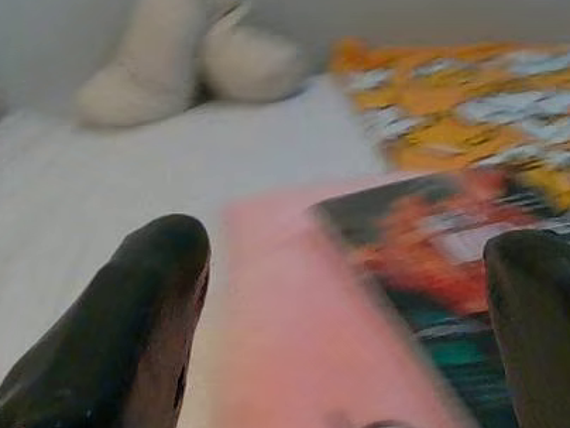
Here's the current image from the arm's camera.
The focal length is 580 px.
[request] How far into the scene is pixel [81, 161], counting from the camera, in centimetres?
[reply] Approx. 95.6 centimetres
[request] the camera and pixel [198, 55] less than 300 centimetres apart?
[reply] Yes
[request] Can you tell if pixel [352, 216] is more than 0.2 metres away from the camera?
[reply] Yes
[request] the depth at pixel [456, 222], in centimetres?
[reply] Approx. 32.5 centimetres
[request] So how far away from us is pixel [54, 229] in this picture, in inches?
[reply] Approx. 29.1 inches
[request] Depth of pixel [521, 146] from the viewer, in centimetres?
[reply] Approx. 73.3 centimetres
